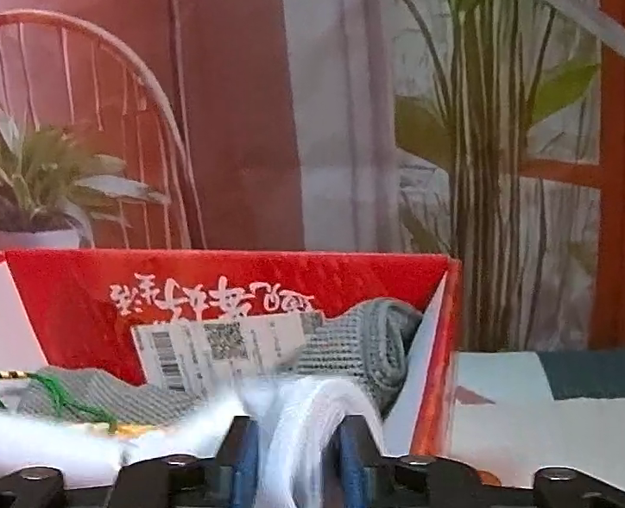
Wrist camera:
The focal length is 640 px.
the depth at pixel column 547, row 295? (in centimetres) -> It's roughly 58.9 centimetres from the lens.
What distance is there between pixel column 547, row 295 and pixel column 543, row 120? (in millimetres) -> Around 167 millimetres, point to point.
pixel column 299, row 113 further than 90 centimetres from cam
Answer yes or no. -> no
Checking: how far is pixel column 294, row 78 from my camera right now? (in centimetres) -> About 58.3 centimetres.
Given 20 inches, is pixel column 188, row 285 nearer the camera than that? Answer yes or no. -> yes
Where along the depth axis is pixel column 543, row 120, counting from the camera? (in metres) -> Roughly 0.540 metres from the viewpoint.
